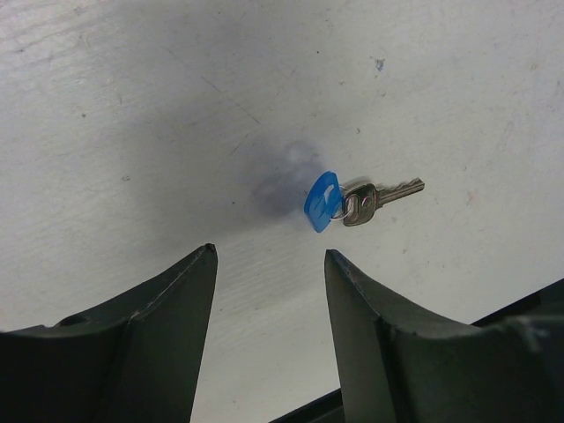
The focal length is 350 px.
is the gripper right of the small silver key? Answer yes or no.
No
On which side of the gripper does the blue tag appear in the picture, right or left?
right
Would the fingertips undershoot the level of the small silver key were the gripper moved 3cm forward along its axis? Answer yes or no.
Yes
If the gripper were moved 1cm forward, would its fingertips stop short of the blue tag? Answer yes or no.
Yes
